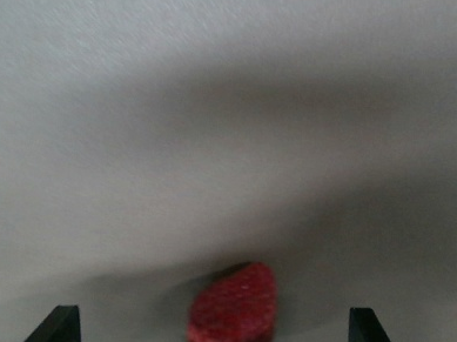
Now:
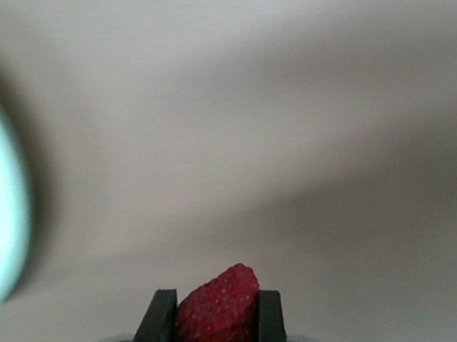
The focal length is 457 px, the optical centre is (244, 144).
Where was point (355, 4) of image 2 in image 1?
[130, 18]
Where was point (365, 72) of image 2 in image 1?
[147, 111]
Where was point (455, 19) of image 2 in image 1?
[260, 47]
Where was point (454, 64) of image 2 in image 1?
[261, 106]
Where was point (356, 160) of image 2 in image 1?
[140, 229]
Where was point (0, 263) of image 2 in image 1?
out of view
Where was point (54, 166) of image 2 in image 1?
out of view
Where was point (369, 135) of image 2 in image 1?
[155, 196]
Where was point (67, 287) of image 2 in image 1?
out of view
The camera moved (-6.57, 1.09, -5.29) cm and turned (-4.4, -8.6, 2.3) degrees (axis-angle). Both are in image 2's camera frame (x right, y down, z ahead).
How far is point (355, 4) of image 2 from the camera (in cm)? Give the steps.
Match in image 1: (130, 18)
Lens distortion: small
With the camera's turn undone = (130, 18) rotated by (4.4, 8.6, -2.3) degrees = (193, -13)
Disparity in x = 193 - 355 = -162 px
Pixels from centre = 193 - 244 = -51 px
Depth = (focal length * move right - pixels from centre * move ahead) / disparity = (457 * (-6.57) - (-51) * (-5.29)) / (-162) = (-3002.49 - 269.79) / (-162) = -3272.28 / (-162) = 20.2 cm
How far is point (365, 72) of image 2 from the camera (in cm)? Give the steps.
Match in image 1: (147, 111)
Lens distortion: small
With the camera's turn undone = (147, 111) rotated by (4.4, 8.6, -2.3) degrees = (215, 79)
Disparity in x = 215 - 365 = -150 px
Pixels from centre = 215 - 244 = -29 px
Depth = (focal length * move right - pixels from centre * move ahead) / disparity = (457 * (-6.57) - (-29) * (-5.29)) / (-150) = (-3002.49 - 153.41) / (-150) = -3155.9 / (-150) = 21.0 cm
